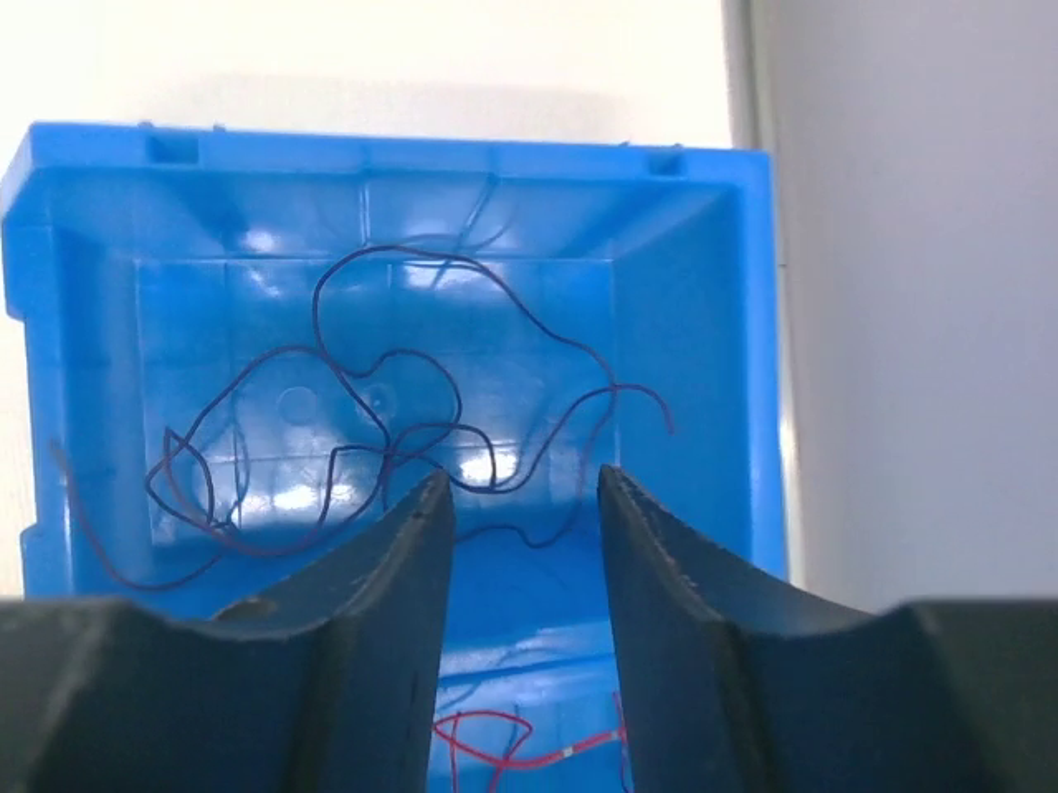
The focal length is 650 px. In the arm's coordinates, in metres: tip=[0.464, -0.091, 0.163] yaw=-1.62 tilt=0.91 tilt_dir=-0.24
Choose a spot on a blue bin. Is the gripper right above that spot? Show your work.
Blue bin: at (167, 251)
Going straight down, the gripper lands at: (456, 447)
Offset right in the picture ≈ -0.113 m
Offset up in the picture ≈ 0.079 m
Picture right, in the arm's axes = (cos(yaw), sin(yaw)) = (cos(-1.62), sin(-1.62)) = (-0.049, -0.999)
Picture up, in the arm's axes = (-sin(yaw), cos(yaw)) = (0.999, -0.049)
Move = offset right × picture right + offset up × picture up = -0.113 × (-0.049, -0.999) + 0.079 × (0.999, -0.049) = (0.084, 0.109) m
Goal = tip + move = (0.464, -0.091) + (0.084, 0.109) = (0.548, 0.018) m
Length of the move = √(0.084² + 0.109²) = 0.138 m
Lined up (within 0.02 m)? 0.138 ≥ 0.02, so no
